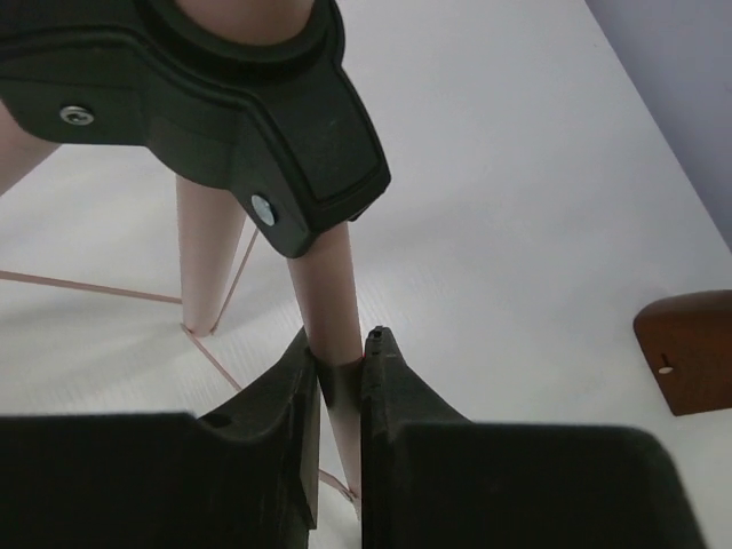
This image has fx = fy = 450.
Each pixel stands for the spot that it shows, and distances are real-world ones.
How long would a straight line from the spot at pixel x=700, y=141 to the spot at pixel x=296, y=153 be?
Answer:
~67.8 cm.
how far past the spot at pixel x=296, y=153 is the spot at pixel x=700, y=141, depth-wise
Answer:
~49.0 cm.
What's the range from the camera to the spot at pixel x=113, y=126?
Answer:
~9.5 cm.
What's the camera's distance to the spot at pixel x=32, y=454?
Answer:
~3.2 cm.
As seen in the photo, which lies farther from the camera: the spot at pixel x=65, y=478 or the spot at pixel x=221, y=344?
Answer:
The spot at pixel x=221, y=344.
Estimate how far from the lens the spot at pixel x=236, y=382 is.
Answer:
~30.6 cm.
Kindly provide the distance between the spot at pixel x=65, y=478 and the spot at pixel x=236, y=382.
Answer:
~28.9 cm.
